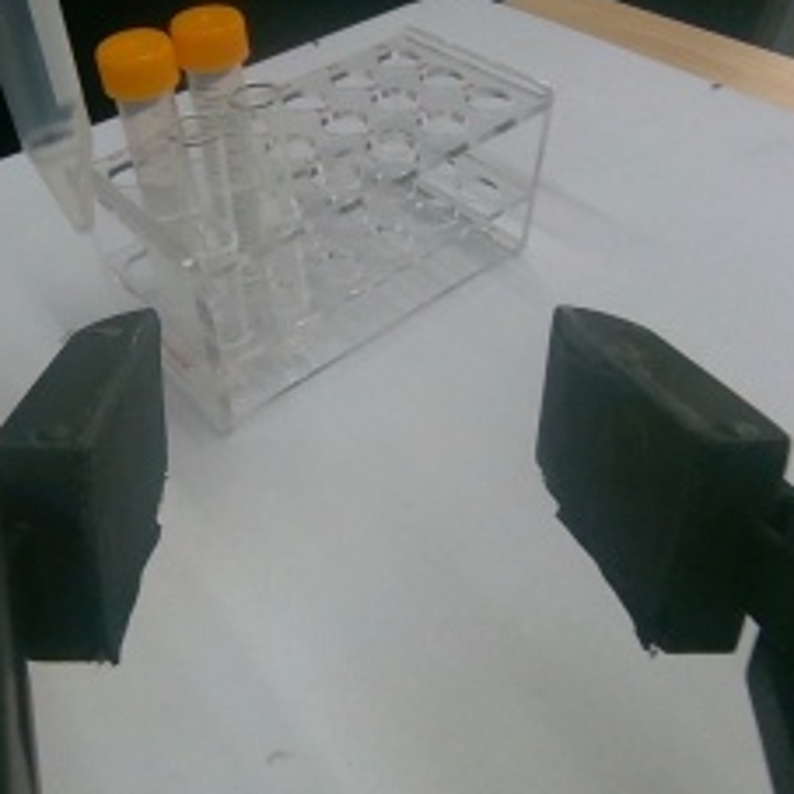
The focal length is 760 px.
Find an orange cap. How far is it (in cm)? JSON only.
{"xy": [211, 40], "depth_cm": 20.8}
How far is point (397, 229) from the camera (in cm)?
28.9
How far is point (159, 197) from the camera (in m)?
0.230
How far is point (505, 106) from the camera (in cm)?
27.1
